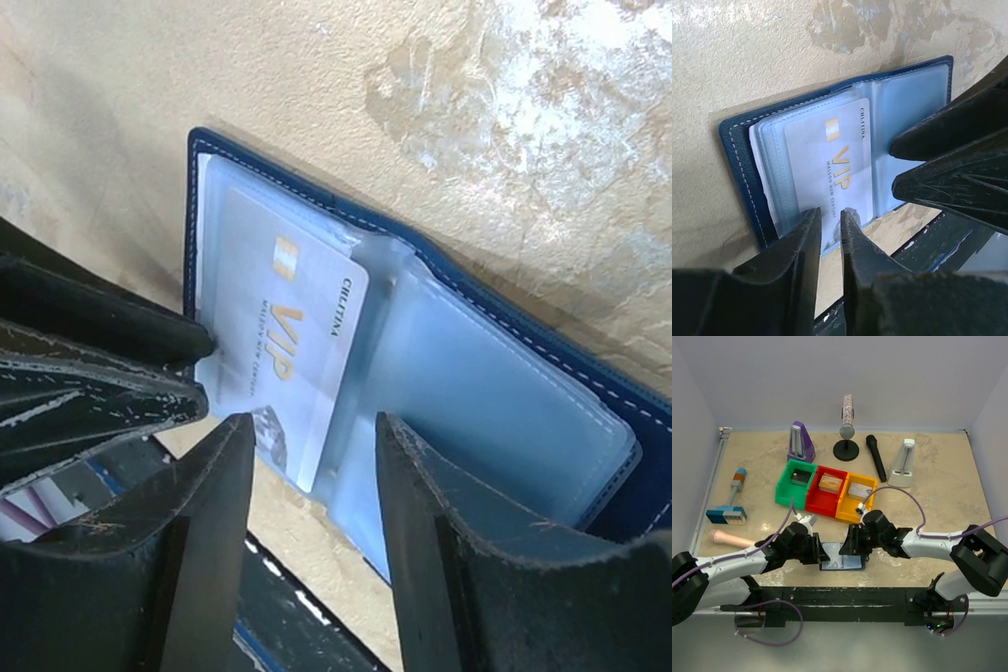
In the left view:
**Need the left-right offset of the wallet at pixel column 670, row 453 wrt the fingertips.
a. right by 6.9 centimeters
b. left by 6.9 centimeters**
a

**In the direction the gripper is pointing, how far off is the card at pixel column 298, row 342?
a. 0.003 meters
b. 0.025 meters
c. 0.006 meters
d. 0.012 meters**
b

